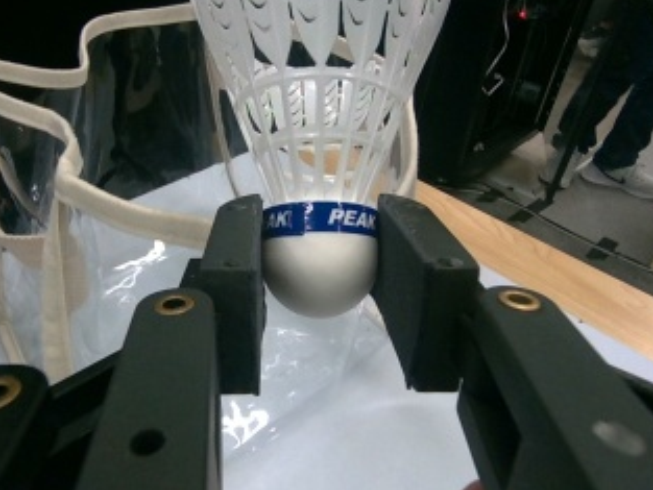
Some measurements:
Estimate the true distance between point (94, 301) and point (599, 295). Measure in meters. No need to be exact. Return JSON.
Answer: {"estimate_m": 0.45}
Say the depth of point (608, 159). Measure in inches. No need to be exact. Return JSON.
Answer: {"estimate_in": 76}
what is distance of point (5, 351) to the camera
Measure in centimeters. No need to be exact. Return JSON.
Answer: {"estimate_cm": 32}
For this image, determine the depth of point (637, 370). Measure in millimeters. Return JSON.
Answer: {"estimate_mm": 353}
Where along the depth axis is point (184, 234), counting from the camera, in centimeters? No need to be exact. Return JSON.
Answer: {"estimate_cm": 13}
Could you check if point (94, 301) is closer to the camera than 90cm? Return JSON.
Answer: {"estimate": true}
